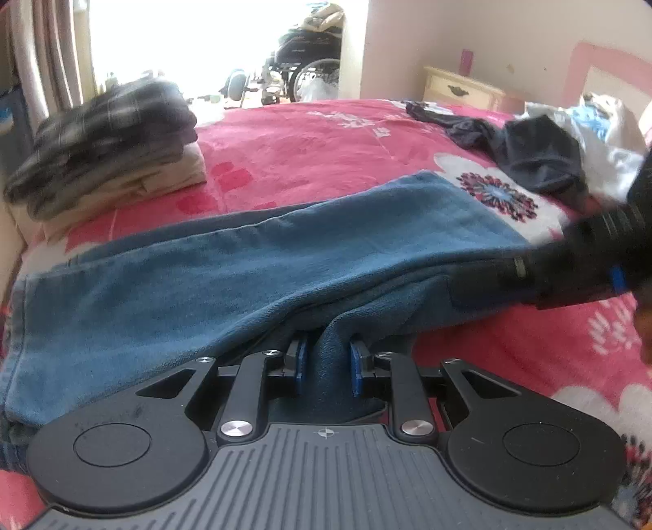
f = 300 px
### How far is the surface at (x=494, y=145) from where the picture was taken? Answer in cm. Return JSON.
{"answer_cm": 51.4}

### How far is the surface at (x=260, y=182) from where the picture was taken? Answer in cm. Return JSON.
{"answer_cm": 35.4}

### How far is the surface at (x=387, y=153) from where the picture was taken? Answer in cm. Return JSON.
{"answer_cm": 44.5}

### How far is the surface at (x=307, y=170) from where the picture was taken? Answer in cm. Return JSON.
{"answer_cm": 38.4}

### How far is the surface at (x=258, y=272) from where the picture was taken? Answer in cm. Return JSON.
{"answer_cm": 20.6}

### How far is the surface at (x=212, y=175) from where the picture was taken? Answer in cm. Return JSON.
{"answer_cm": 35.9}

